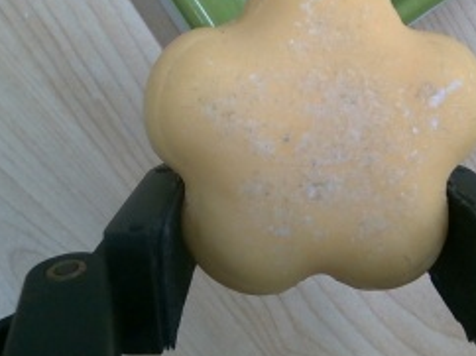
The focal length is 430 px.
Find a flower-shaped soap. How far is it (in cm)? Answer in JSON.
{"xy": [319, 105], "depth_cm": 7.0}
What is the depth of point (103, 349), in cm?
5.2
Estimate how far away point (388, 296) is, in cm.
18.8
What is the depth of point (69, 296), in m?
0.061
